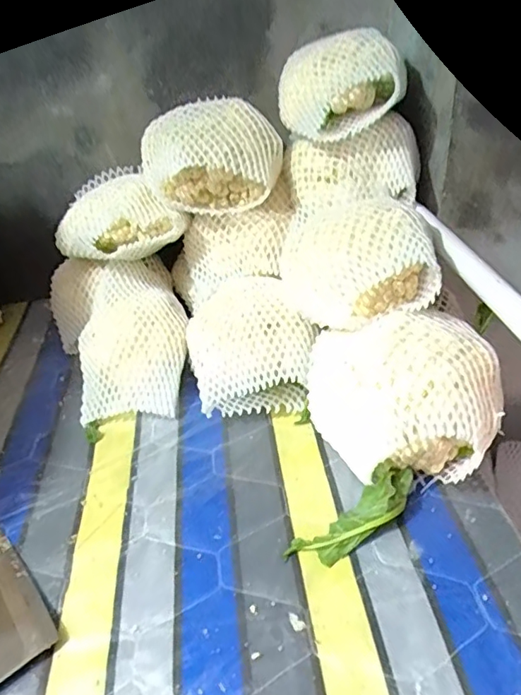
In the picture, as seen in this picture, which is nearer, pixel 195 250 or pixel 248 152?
pixel 248 152

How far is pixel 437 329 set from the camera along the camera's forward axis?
0.591 metres

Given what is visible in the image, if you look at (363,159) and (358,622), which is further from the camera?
(363,159)

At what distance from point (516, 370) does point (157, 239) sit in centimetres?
67.5

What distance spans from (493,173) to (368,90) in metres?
0.197

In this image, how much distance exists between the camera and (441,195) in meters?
0.739

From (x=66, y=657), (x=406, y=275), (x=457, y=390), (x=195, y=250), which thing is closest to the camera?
(x=66, y=657)

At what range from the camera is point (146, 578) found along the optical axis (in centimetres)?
53.0

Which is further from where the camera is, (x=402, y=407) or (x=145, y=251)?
(x=145, y=251)

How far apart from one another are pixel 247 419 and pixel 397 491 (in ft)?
0.689

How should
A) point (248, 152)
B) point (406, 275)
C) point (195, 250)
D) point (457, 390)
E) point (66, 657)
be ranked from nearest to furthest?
point (66, 657), point (457, 390), point (406, 275), point (248, 152), point (195, 250)

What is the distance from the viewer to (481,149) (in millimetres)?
697

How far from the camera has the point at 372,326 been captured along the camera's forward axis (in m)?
0.597

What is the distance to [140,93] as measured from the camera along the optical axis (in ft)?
2.659

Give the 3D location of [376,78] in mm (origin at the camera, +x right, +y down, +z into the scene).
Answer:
(143, -331, 670)

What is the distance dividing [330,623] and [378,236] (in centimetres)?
39.4

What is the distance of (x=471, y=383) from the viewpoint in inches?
21.79

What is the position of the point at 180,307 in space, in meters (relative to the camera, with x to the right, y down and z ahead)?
(-0.117, -0.058, 0.798)

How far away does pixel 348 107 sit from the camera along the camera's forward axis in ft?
2.325

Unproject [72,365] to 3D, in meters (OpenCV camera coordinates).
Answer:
(-0.273, 0.026, 0.792)

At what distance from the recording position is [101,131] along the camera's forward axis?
0.825 metres

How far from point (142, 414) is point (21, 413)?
17.2 centimetres

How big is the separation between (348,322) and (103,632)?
0.391m
